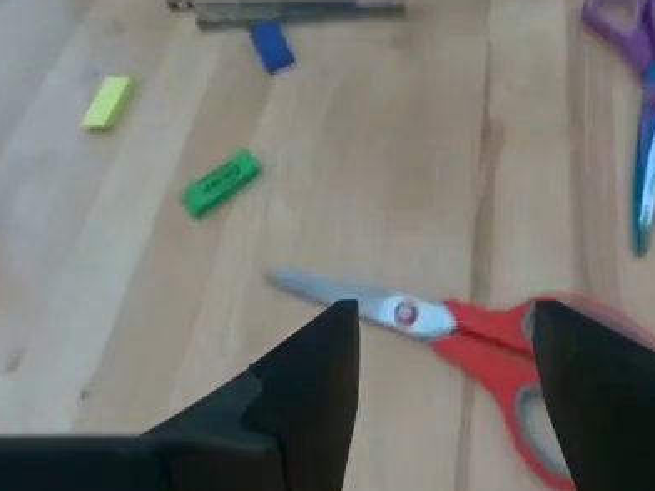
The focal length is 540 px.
How much is the distance from point (162, 40) to point (136, 343), in centimetres?
Answer: 24
Need depth of point (460, 478) from the camera. Give it in centimetres.
Answer: 22
How far is point (485, 70) from me, looking through this camera, in centimetres?
Answer: 31
What's the z-distance of point (583, 386) from the camera, in centimetres?
Answer: 8
